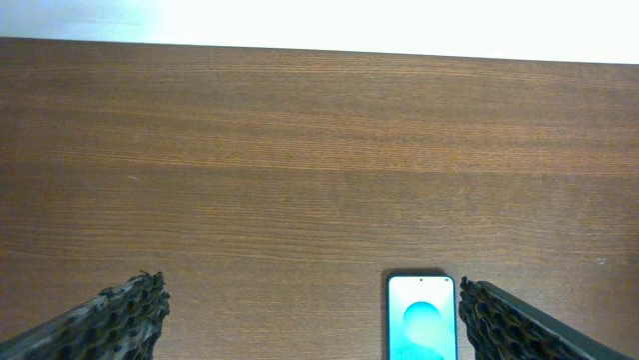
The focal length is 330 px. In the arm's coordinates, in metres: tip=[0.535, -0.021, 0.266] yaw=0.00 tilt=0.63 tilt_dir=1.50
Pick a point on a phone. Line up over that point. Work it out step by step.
Phone: pixel (422, 315)
Spot straight below the gripper: (306, 252)
Offset right in the image ≈ 0.129 m
Offset up in the image ≈ -0.066 m
Image right, in the arm's axes = (cos(yaw), sin(yaw)) = (cos(0.00), sin(0.00)) = (1.000, 0.000)
Image up, in the arm's axes = (-sin(yaw), cos(yaw)) = (0.000, 1.000)
Move = offset right · image right + offset up · image up = 0.129 · (1.000, 0.000) + (-0.066) · (0.000, 1.000) = (0.129, -0.066) m
Target = tip + move = (0.535, -0.021) + (0.129, -0.066) = (0.664, -0.087) m
Length of the move = √(0.129² + (-0.066)²) = 0.145 m
Lined up before moving (within 0.02 m)? 0.145 ≥ 0.02, so no
